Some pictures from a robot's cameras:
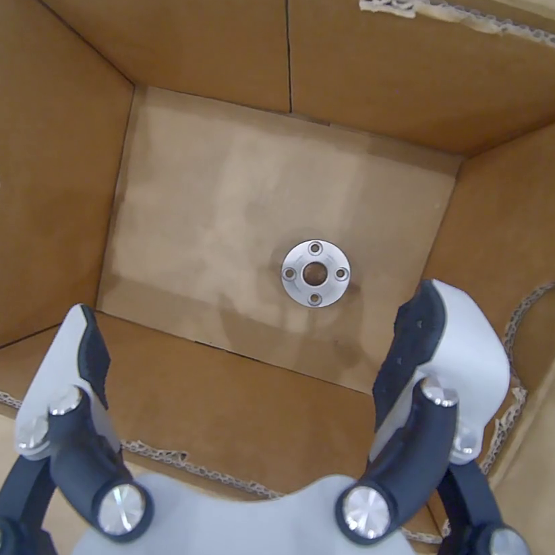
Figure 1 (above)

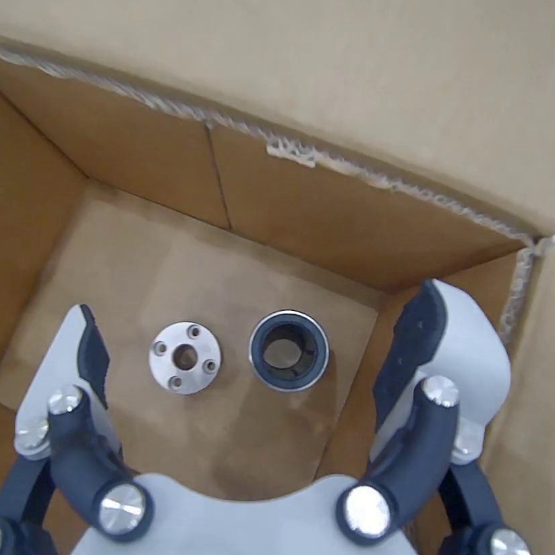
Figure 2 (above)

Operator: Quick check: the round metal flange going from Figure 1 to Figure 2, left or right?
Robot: Left.
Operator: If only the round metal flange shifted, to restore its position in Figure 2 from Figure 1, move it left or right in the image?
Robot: Left.
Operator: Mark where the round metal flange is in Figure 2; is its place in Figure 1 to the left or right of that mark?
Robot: Right.
